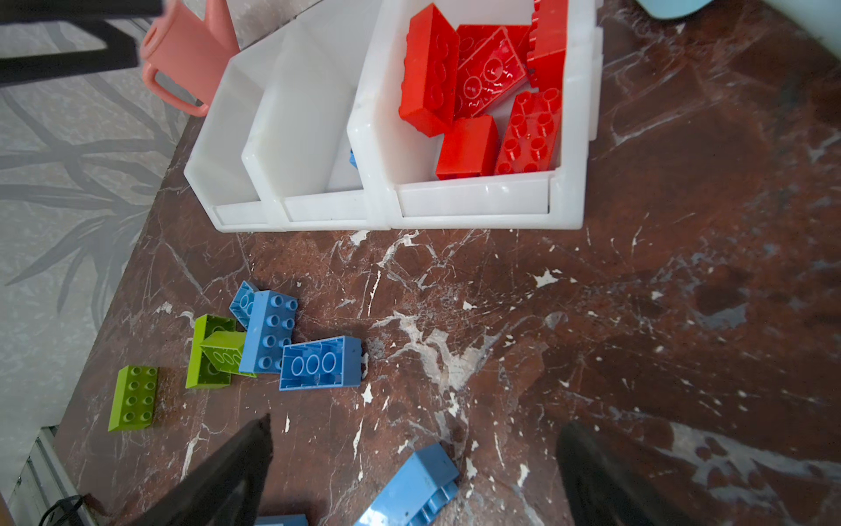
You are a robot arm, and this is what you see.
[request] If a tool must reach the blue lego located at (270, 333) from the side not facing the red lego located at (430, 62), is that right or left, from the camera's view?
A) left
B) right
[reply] A
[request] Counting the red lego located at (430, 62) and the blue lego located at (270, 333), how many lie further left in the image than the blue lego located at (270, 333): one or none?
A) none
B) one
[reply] A
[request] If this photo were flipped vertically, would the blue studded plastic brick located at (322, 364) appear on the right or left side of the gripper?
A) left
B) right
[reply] A
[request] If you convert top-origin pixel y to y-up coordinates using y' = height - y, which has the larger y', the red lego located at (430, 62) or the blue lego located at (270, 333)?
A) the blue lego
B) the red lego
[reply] B
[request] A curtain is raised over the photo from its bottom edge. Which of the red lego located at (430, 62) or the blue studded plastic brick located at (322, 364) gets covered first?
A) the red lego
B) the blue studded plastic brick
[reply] B
